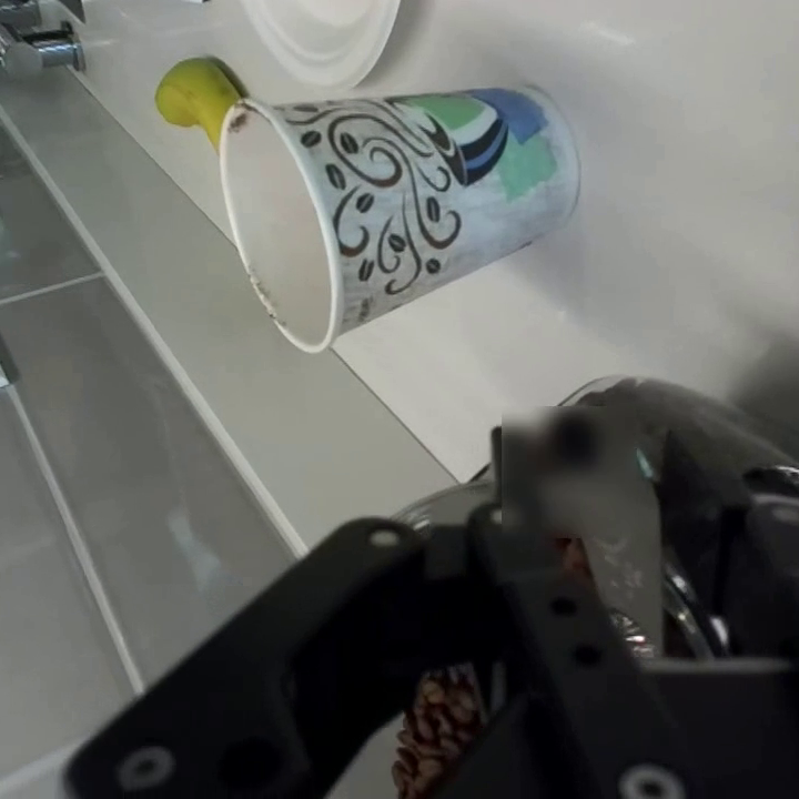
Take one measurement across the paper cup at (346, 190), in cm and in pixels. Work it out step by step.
Physical size ~ 12.8 cm
Opposite edges: (237, 247), (538, 93)
Size in the image = sqrt((538 - 237)**2 + (247 - 93)**2) = 338 px
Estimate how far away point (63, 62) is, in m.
0.920
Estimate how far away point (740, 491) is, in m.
0.138
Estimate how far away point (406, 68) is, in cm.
38.0
